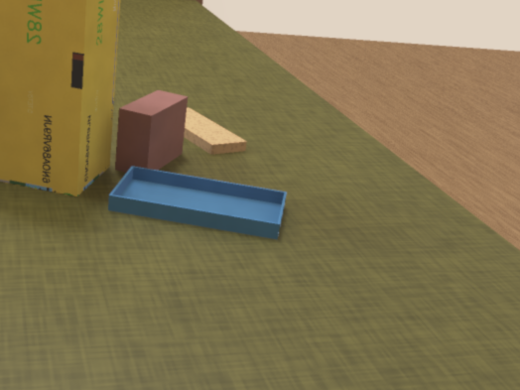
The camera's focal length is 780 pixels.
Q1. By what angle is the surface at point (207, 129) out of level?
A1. 0 deg

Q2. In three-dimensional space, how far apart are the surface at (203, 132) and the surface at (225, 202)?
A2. 126 mm

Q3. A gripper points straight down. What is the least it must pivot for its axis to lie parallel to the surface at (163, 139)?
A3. 0 deg

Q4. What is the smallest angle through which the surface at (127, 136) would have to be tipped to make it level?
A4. 90 deg

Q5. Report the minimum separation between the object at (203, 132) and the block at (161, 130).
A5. 22 mm

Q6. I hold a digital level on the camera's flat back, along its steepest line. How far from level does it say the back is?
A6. 68 deg

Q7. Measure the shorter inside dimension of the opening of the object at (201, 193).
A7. 52 mm

